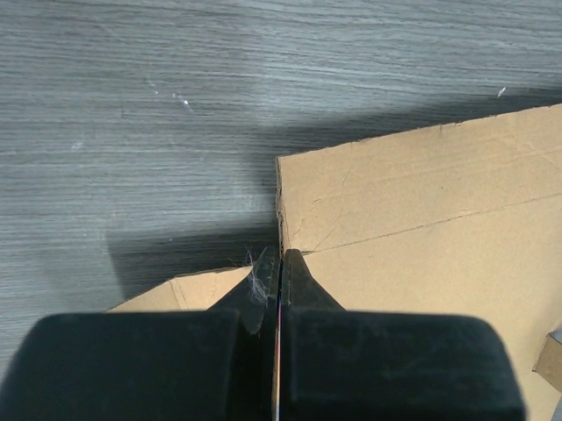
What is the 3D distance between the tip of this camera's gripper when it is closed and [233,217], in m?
0.068

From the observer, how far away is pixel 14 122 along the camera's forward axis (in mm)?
163

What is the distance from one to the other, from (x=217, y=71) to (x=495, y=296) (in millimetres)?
272

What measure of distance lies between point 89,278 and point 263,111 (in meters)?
0.148

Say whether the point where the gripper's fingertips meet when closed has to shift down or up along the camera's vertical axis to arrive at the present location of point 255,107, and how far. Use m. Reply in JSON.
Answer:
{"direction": "up", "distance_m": 0.072}

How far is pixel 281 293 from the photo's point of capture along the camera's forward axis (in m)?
0.096

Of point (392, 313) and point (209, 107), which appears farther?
point (209, 107)

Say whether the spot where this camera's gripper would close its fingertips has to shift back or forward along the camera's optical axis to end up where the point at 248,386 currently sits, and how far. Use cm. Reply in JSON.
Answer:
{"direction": "back", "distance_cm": 9.4}

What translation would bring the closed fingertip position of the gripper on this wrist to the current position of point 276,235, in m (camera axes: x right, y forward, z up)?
(-0.001, 0.073, 0.002)

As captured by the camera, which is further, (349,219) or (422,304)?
(422,304)

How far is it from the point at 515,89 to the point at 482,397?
0.768 ft

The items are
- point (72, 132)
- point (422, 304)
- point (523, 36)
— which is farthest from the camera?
point (422, 304)

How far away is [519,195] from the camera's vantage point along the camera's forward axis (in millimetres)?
228

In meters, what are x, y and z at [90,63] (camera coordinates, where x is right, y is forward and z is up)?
(-0.089, 0.158, 0.069)

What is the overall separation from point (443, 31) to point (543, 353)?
1.132 ft

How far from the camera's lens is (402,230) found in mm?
216

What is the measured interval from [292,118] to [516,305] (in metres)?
0.260

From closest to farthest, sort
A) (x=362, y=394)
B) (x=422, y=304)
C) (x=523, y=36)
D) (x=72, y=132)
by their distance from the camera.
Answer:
(x=362, y=394), (x=72, y=132), (x=523, y=36), (x=422, y=304)

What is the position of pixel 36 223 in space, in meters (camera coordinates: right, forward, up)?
(-0.136, 0.189, -0.006)

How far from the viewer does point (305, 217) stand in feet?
0.632

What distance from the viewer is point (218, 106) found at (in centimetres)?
17.8

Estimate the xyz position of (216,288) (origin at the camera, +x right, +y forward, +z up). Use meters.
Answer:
(-0.040, 0.215, -0.048)

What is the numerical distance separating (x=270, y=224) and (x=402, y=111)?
0.103m

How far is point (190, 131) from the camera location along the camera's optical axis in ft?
0.595

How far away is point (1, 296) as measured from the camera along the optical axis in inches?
8.09

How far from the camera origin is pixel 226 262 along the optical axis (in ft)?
0.740

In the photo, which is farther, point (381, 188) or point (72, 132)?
point (381, 188)
